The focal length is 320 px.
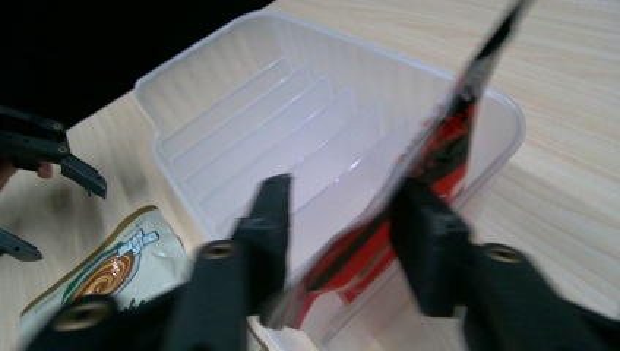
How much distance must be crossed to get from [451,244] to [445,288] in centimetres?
1.1

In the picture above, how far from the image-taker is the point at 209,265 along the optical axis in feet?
0.21

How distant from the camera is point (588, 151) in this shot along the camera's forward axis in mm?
213

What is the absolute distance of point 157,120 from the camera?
0.26 meters

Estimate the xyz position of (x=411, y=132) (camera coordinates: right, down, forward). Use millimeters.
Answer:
(66, -28, 205)

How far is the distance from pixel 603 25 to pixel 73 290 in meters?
0.50

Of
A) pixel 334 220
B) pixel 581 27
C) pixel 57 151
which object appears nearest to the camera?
pixel 334 220

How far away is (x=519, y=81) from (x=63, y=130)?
0.39 meters

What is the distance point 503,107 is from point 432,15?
0.28 m

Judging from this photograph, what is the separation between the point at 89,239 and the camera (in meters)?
0.28

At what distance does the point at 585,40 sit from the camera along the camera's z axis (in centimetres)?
27.7

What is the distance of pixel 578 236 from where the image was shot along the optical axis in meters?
0.18

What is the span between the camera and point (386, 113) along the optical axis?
0.704ft

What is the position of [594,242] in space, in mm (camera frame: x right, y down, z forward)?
(161, 38, 179)

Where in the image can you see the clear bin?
(220,125)

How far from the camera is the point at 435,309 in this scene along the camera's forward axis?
0.240ft

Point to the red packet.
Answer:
(439, 146)

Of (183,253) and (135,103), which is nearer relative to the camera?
(183,253)

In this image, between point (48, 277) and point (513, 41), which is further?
point (513, 41)
